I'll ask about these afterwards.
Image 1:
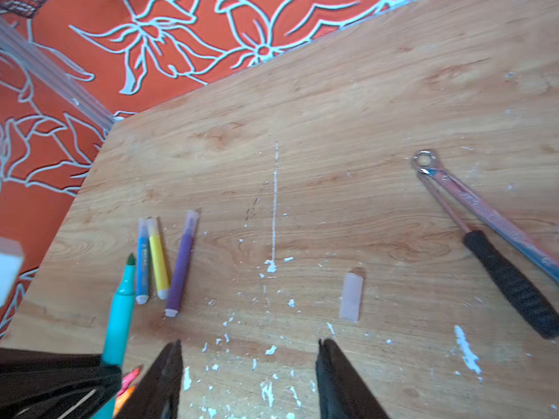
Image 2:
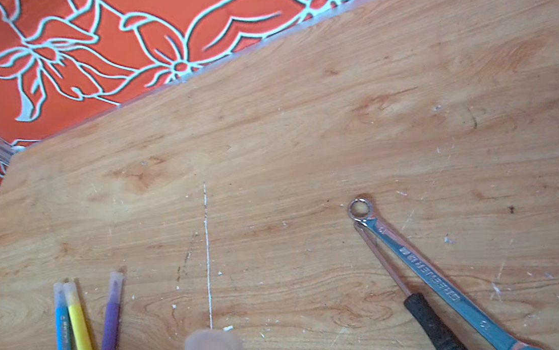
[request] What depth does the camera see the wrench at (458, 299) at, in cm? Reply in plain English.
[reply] 27.0 centimeters.
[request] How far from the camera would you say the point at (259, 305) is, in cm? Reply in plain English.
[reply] Somewhere near 32.0 centimeters.
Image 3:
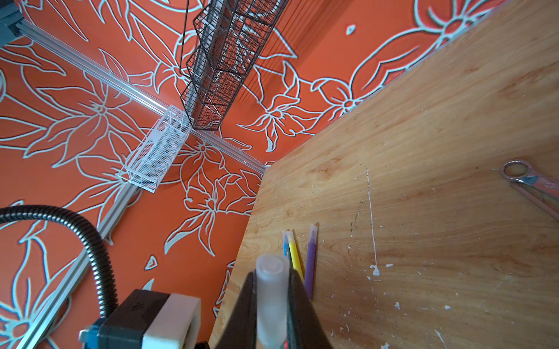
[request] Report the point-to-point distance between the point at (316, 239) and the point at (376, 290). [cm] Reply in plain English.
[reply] 14.8 centimeters
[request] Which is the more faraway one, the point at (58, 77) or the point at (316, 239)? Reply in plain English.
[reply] the point at (58, 77)
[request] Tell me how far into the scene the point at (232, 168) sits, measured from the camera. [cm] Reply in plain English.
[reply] The camera is 88.2 centimeters from the point at (232, 168).
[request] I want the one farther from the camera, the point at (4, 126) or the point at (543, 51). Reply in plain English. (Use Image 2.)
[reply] The point at (4, 126), it's more distant.
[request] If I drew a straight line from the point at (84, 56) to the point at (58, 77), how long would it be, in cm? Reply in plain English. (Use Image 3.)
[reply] I'd say 10.9 centimeters.
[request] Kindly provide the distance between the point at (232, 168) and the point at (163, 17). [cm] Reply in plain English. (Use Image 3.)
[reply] Estimated: 53.5 centimeters.
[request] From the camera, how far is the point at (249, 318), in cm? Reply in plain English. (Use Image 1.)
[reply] 31.2 centimeters, roughly.
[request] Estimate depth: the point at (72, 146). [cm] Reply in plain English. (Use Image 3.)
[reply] 62.5 centimeters from the camera.
